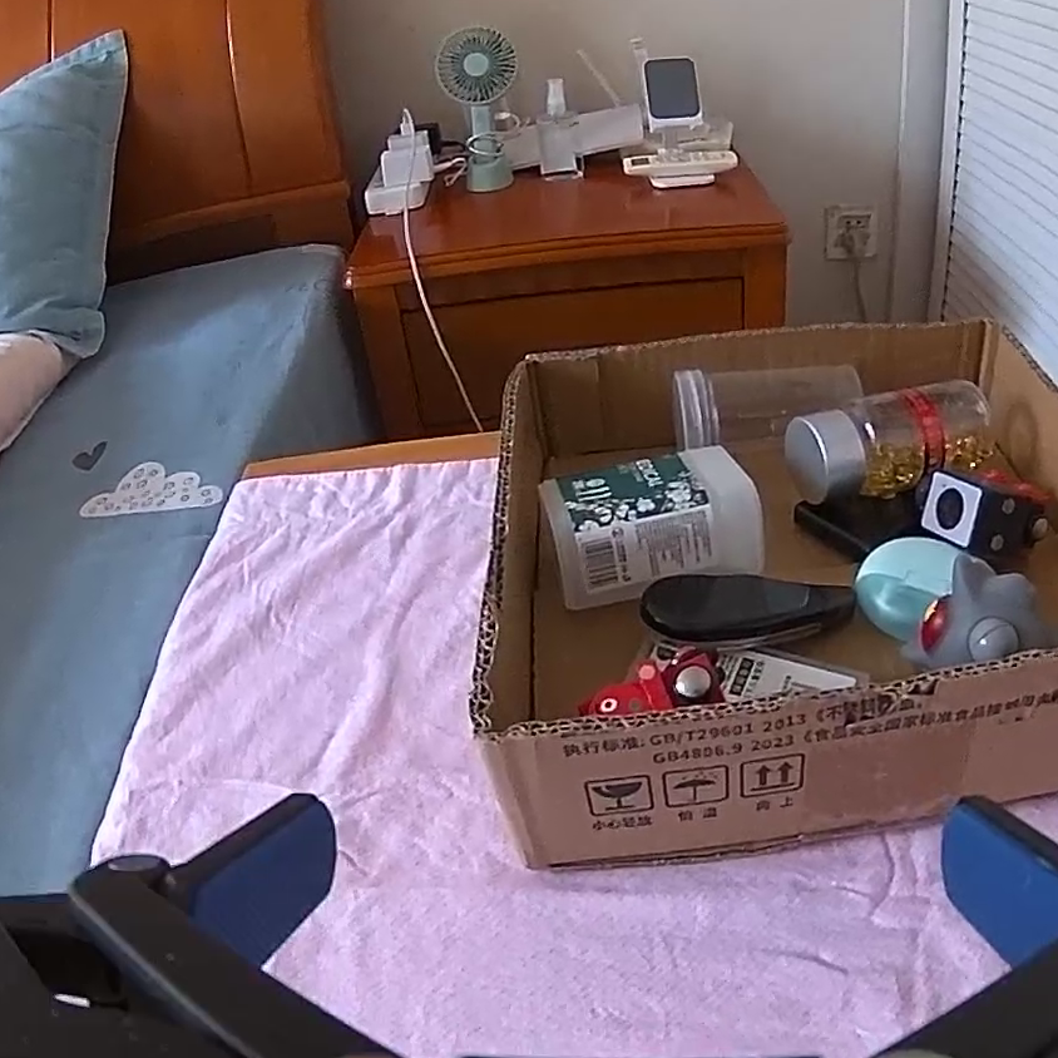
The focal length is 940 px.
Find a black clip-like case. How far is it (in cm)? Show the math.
Position in the image: (751, 604)
Edge pixels: (638, 613), (855, 608)
Size in pixels = sqrt((855 - 638)**2 + (613 - 608)**2) = 217 px
Actual size ~ 8.7 cm
Distance = focal length * actual size / size in pixels = 940 * 8.7 / 217 = 37.7 cm
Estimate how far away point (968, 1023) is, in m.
0.065
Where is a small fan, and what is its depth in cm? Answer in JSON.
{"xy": [473, 92], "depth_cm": 100.0}
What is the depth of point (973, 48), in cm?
106.3
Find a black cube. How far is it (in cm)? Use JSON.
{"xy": [982, 519], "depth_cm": 35.7}
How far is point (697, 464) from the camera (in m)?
0.395
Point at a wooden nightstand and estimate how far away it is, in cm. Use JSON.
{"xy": [574, 268], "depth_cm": 94.0}
